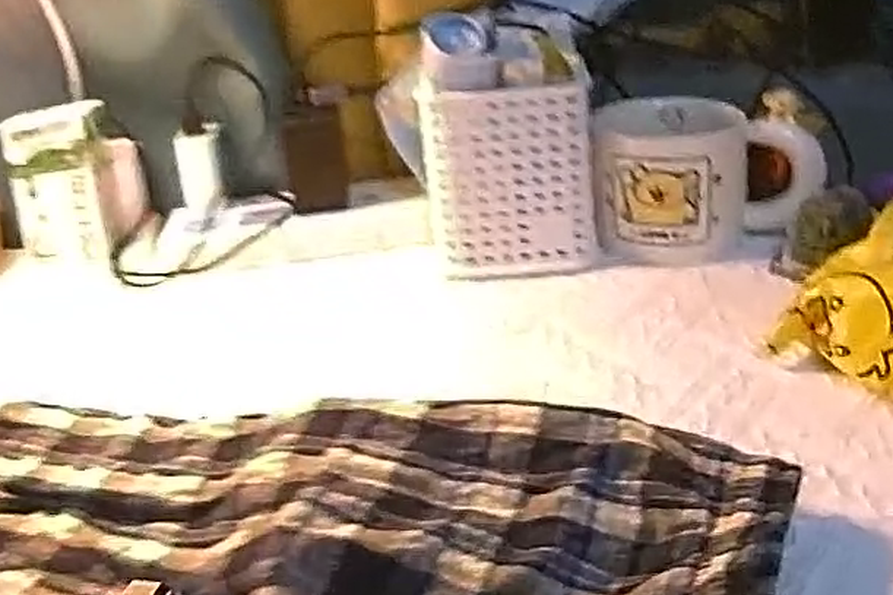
Question: Would tapping the mug from the left move it closer to the middle of the image?
Answer: no

Question: Which side edge, left or right, could the mug reach with the shorter sideways trip?
Answer: right

